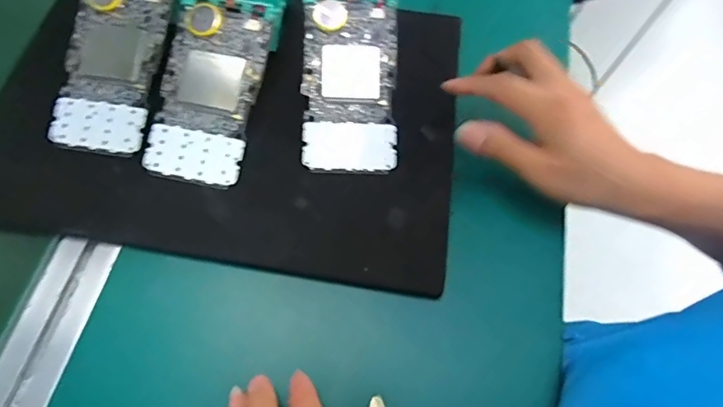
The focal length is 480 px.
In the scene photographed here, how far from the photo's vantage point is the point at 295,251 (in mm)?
315

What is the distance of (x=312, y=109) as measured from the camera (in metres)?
0.346

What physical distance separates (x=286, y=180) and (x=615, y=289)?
44.5cm

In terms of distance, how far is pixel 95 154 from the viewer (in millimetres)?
330

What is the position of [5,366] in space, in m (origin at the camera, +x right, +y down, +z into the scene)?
(-0.224, 0.102, 0.290)

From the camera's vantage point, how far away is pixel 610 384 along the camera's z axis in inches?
10.31

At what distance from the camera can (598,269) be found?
1.933 ft

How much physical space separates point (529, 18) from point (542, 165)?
449 mm

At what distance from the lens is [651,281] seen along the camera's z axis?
1.866 ft

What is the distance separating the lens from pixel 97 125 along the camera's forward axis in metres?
0.334

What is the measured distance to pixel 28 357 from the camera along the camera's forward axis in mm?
292

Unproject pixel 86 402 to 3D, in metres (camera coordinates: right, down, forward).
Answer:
(-0.188, 0.136, 0.319)

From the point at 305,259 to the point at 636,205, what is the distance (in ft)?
0.698

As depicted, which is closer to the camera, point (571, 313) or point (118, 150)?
point (118, 150)

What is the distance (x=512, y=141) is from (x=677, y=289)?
375 mm

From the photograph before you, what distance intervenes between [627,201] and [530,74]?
0.331ft

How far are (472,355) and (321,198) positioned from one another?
145 mm

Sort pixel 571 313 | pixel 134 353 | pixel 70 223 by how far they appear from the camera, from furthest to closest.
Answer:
pixel 571 313
pixel 134 353
pixel 70 223

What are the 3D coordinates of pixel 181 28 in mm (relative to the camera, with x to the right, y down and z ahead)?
(-131, -127, 339)

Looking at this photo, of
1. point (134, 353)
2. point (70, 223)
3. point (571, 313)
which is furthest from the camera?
point (571, 313)

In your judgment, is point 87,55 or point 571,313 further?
point 571,313

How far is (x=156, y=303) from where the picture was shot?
0.359 metres
